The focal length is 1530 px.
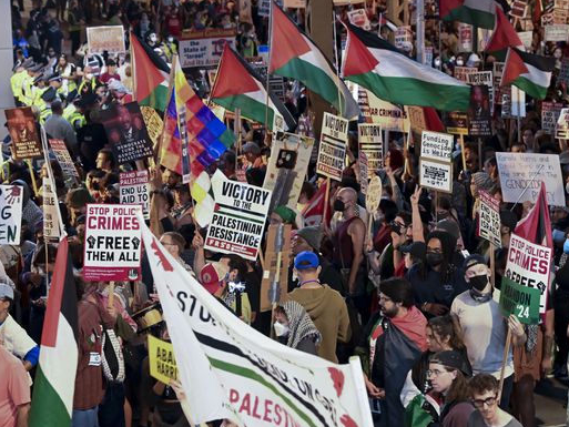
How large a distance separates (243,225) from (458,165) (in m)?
8.53

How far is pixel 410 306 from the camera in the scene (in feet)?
33.2

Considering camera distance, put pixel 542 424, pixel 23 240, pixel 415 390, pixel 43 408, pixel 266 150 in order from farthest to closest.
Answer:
pixel 266 150, pixel 23 240, pixel 542 424, pixel 415 390, pixel 43 408

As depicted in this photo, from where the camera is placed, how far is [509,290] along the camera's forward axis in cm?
954

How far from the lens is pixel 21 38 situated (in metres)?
41.2

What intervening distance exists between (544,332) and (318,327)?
2.00 m

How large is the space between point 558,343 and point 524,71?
6.42 meters

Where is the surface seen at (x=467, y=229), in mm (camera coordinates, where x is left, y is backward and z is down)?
(-1870, -15607, 159)

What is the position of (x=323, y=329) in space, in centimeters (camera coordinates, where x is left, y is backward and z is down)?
(-27, -1061, 81)

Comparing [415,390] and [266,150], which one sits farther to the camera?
[266,150]

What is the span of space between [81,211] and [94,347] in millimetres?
4038

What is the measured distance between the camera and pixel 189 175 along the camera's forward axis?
14630 millimetres

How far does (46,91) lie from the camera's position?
26461 millimetres

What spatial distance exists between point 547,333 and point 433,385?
9.21 ft

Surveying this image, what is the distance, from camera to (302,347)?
10219 millimetres

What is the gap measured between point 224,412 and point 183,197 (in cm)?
947

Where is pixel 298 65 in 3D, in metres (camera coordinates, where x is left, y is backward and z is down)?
(-0.15, -16.19, -1.56)

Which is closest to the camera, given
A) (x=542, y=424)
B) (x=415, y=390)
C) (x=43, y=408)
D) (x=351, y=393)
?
(x=351, y=393)

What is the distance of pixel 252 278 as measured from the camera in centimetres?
1248

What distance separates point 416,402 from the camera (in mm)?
9486

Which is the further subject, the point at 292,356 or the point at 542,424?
the point at 542,424

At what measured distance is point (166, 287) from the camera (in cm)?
671

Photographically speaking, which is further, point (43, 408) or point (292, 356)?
point (43, 408)
